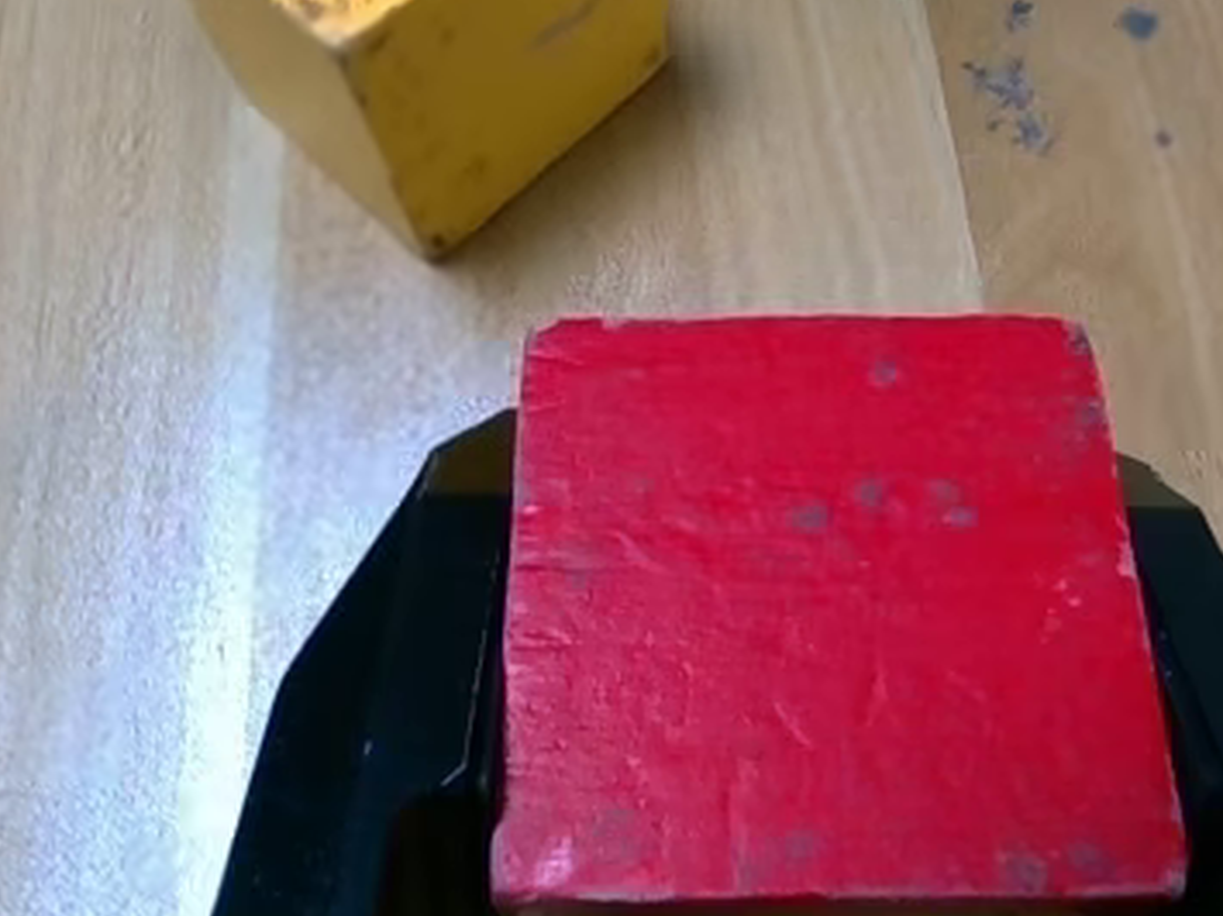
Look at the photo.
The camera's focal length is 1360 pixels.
I need the width of the red block. 1.6 in.
For this image, determine the depth of the red block. 3.4 in.
